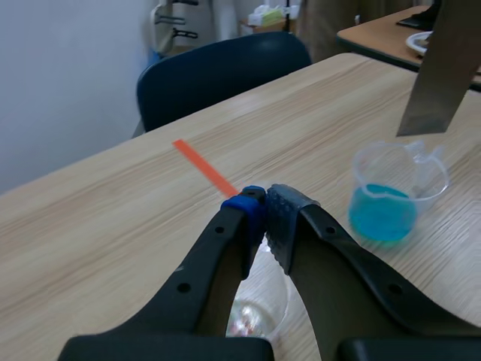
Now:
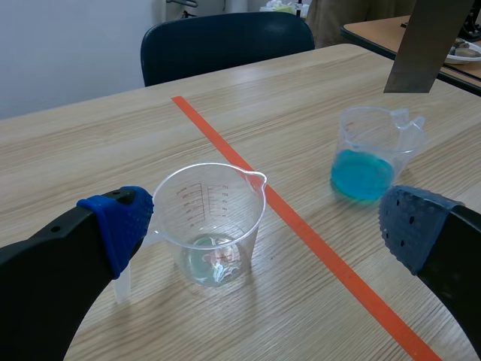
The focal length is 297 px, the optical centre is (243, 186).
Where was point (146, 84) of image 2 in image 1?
[146, 129]
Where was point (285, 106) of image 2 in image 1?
[290, 136]
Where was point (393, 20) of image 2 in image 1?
[387, 19]
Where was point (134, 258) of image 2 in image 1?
hidden
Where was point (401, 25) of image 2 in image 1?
[396, 23]
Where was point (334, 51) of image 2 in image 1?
[332, 64]
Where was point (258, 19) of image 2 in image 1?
[252, 43]
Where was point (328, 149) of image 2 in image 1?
[341, 182]
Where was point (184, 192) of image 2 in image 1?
hidden
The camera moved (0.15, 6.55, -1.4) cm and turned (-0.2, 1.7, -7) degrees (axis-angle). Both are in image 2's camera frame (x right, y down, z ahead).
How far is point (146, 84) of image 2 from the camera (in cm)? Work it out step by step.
In image 1: (146, 129)
Lens distortion: small
Without the rotation = (146, 129) rotated by (0.2, -1.7, 7) degrees = (144, 115)
Disparity in y = 115 - 84 = 31 px
Pixels from centre = 115 - 186 = -71 px
Depth = (focal length * move down - pixels from centre * move ahead) / disparity = (297 * 6.55 - (-71) * (-1.4)) / 31 = (1945.35 - 99.4) / 31 = 1845.95 / 31 = 59.5 cm
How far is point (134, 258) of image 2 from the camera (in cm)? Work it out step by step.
In image 1: hidden, so can't triangulate
Estimated depth ~ 29.6 cm
